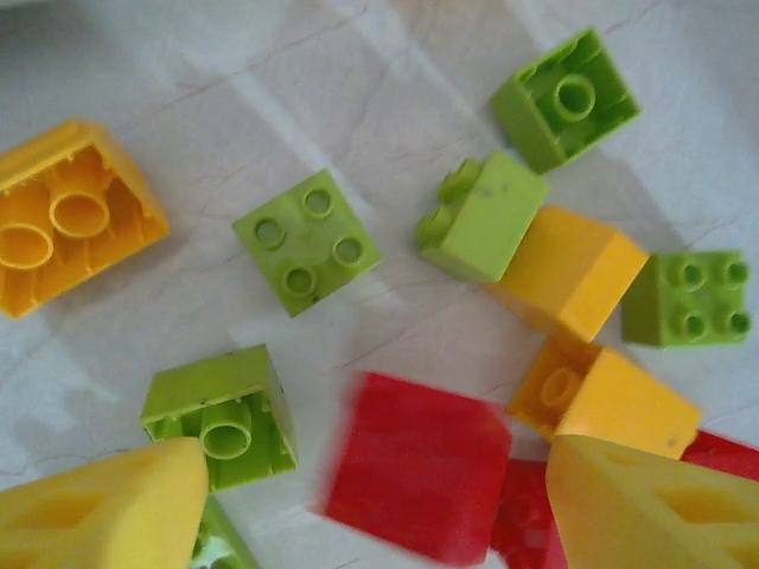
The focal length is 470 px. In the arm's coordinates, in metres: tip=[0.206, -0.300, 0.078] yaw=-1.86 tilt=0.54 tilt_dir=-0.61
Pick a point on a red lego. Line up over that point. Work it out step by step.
Red lego: at (718, 453)
Going straight down, the gripper lands at: (341, 404)
Gap right in the picture ≈ 0.111 m
Gap up in the picture ≈ -0.014 m
Picture right, in the arm's axes = (cos(yaw), sin(yaw)) = (cos(-1.86), sin(-1.86)) = (-0.285, -0.958)
Picture up, in the arm's axes = (-sin(yaw), cos(yaw)) = (0.958, -0.285)
Move = gap right × picture right + gap up × picture up = 0.111 × (-0.285, -0.958) + (-0.014) × (0.958, -0.285) = (-0.045, -0.102) m
Target = tip + move = (0.206, -0.300) + (-0.045, -0.102) = (0.161, -0.402) m
Length of the move = √((-0.045)² + (-0.102)²) = 0.111 m
Lined up before moving (within 0.02 m)? 0.111 ≥ 0.02, so no
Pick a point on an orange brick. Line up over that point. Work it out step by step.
Orange brick: at (573, 267)
Going straight down, the gripper lands at: (341, 404)
Gap right in the picture ≈ 0.064 m
Gap up in the picture ≈ 0.042 m
Picture right, in the arm's axes = (cos(yaw), sin(yaw)) = (cos(-1.86), sin(-1.86)) = (-0.285, -0.958)
Picture up, in the arm's axes = (-sin(yaw), cos(yaw)) = (0.958, -0.285)
Move = gap right × picture right + gap up × picture up = 0.064 × (-0.285, -0.958) + 0.042 × (0.958, -0.285) = (0.022, -0.073) m
Target = tip + move = (0.206, -0.300) + (0.022, -0.073) = (0.228, -0.373) m
Length of the move = √(0.022² + (-0.073)²) = 0.076 m
Lined up before moving (within 0.02 m)? 0.076 ≥ 0.02, so no
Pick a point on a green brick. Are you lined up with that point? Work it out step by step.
Green brick: at (567, 100)
Going straight down, the gripper lands at: (341, 404)
Gap right in the picture ≈ 0.070 m
Gap up in the picture ≈ 0.096 m
Picture right, in the arm's axes = (cos(yaw), sin(yaw)) = (cos(-1.86), sin(-1.86)) = (-0.285, -0.958)
Picture up, in the arm's axes = (-sin(yaw), cos(yaw)) = (0.958, -0.285)
Move = gap right × picture right + gap up × picture up = 0.070 × (-0.285, -0.958) + 0.096 × (0.958, -0.285) = (0.072, -0.094) m
Target = tip + move = (0.206, -0.300) + (0.072, -0.094) = (0.278, -0.394) m
Length of the move = √(0.072² + (-0.094)²) = 0.118 m
Lined up (within 0.02 m)? 0.118 ≥ 0.02, so no
